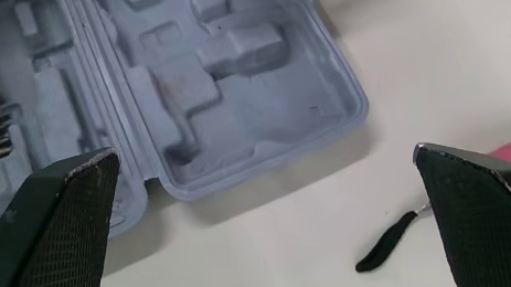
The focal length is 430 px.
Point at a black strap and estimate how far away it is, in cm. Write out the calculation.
Location: (391, 237)
Edges: (363, 272), (414, 212)
Size in pixels = √((414 - 363)² + (272 - 212)²) = 79 px
Actual size ≈ 4.2 cm
Distance from the camera = focal length × actual size / size in pixels = 430 × 4.2 / 79 = 22.9 cm
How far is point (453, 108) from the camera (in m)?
0.249
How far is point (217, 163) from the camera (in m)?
0.235
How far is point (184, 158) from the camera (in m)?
0.234
